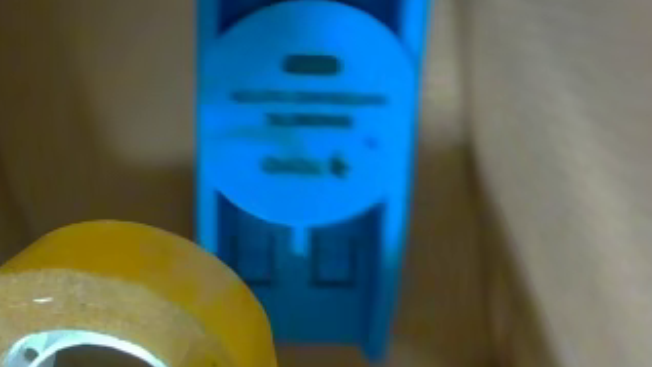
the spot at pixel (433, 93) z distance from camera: 18.6 cm.
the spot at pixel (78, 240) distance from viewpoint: 9.5 cm.
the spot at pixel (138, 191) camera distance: 18.8 cm.
